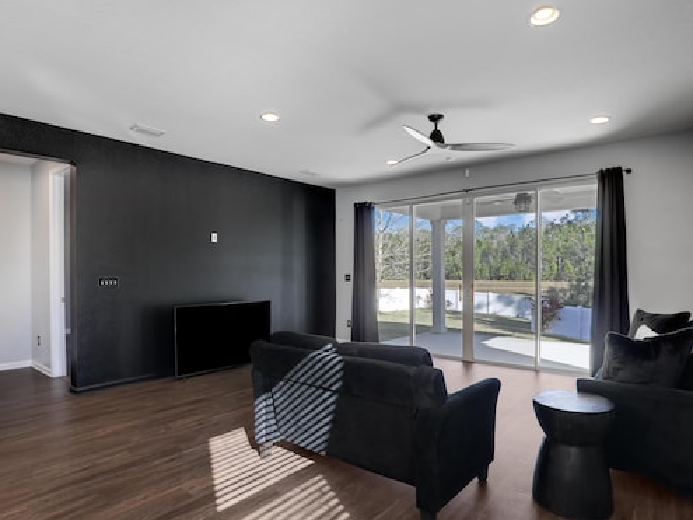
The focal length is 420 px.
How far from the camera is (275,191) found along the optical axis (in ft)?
21.9

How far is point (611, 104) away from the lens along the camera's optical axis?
3820 millimetres

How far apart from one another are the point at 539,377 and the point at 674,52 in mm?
3560

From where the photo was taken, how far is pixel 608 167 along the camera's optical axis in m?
5.01

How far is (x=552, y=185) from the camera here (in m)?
5.41

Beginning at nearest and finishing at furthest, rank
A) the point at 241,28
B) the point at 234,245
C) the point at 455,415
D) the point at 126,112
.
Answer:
the point at 455,415 < the point at 241,28 < the point at 126,112 < the point at 234,245

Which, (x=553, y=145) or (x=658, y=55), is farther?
(x=553, y=145)

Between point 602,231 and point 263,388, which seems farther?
point 602,231

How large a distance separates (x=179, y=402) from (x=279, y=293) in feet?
9.14

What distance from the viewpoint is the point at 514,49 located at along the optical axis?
2849 millimetres

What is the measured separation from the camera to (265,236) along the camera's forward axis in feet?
21.4

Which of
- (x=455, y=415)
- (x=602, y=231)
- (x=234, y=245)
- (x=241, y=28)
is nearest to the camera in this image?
(x=455, y=415)

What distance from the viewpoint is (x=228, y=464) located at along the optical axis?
2.78m

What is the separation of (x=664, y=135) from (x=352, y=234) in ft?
14.8

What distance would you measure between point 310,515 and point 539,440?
6.34 ft

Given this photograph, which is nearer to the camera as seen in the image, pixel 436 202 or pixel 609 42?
pixel 609 42

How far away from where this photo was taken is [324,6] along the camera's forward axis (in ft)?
7.72

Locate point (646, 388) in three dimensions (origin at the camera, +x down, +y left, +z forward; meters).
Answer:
(0.75, -1.75, 2.48)

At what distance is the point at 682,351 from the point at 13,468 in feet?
13.9

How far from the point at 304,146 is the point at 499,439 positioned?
3.66 meters

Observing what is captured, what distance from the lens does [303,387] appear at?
2.67 meters

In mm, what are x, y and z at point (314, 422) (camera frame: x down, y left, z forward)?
(1039, 207, 2669)

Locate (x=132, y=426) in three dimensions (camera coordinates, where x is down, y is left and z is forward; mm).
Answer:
(1396, 1795, 3473)
